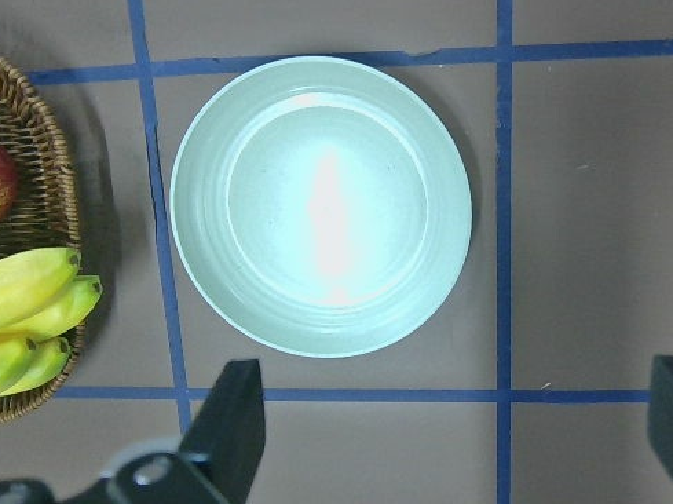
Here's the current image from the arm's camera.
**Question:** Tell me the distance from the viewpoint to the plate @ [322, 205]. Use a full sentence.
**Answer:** Seen from the camera, the plate @ [322, 205] lies at a depth of 43.3 centimetres.

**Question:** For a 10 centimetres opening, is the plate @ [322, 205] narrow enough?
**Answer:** no

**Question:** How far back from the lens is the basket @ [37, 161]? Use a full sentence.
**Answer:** From the lens, the basket @ [37, 161] is about 43.8 centimetres away.

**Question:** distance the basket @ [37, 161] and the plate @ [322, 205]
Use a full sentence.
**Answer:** The basket @ [37, 161] and the plate @ [322, 205] sit about 19.8 centimetres from each other.

